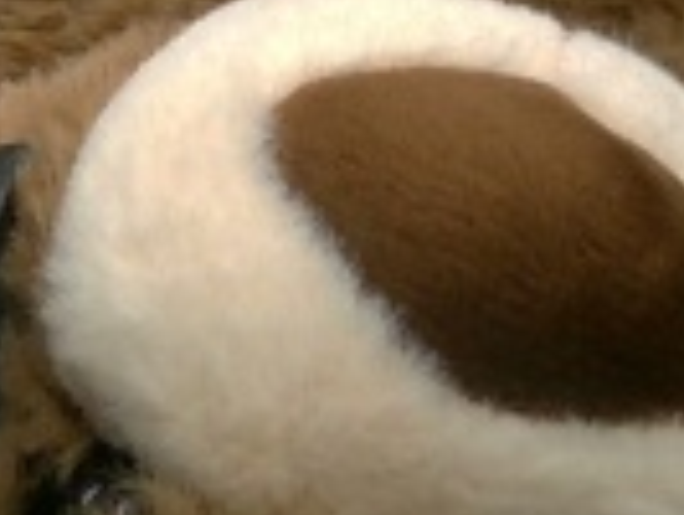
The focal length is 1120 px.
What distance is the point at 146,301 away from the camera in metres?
0.081

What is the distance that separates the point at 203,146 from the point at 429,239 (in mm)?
19

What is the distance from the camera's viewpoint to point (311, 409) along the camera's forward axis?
0.078 metres

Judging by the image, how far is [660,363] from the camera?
0.079 metres

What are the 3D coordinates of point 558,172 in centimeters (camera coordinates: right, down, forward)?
(1.6, -0.6, 8.2)

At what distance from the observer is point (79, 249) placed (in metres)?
0.083

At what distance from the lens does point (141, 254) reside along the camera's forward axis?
82mm

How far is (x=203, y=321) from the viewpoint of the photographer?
8.0cm

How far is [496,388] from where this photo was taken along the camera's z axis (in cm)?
7.7

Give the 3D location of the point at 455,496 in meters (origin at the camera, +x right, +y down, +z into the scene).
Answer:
(0.008, 0.016, 0.077)

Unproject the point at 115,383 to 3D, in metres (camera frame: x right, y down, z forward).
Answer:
(-0.016, 0.009, 0.081)

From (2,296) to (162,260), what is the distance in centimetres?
1.5

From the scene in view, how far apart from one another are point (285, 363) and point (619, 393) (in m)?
0.023

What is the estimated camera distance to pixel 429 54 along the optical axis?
3.57 inches

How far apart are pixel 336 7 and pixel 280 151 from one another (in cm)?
1.7

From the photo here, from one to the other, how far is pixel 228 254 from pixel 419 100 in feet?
0.063

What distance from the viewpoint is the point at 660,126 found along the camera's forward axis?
88 millimetres
